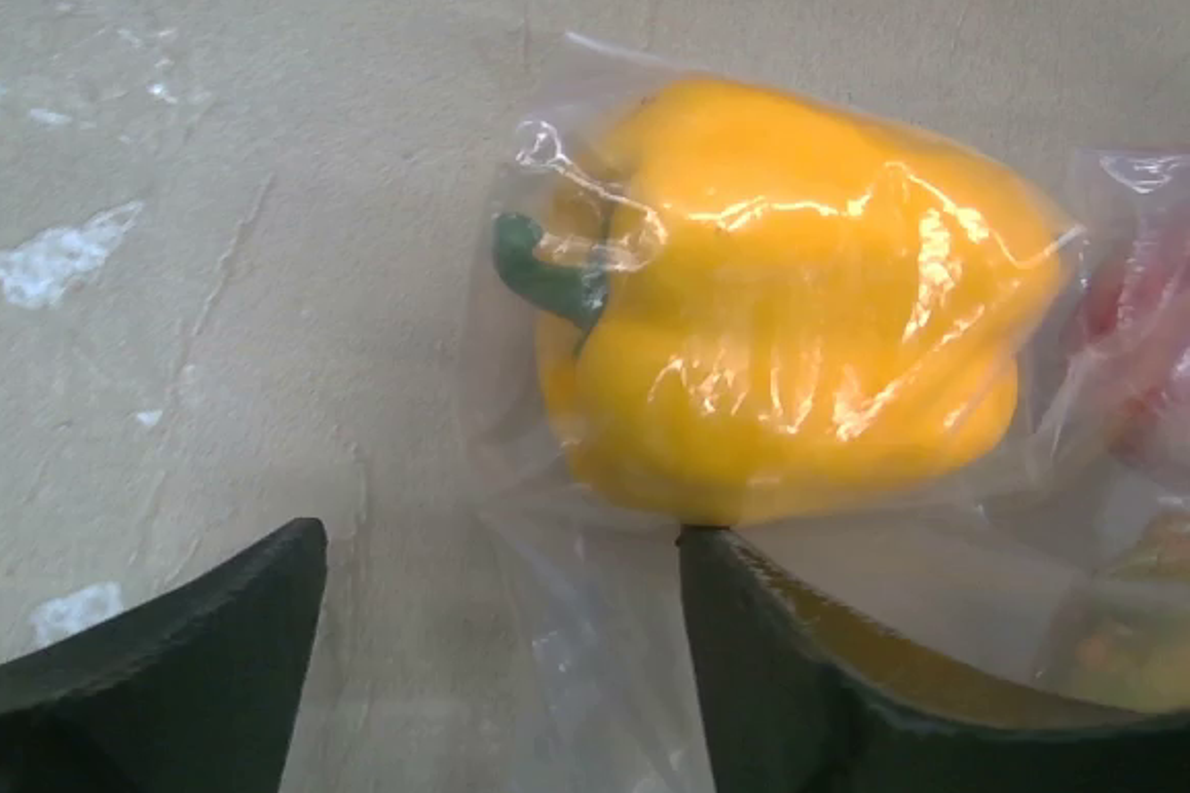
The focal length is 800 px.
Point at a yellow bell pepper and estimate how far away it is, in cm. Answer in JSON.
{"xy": [790, 288], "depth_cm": 11.3}
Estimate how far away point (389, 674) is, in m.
0.17
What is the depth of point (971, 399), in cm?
12.2
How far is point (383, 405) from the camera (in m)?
0.17
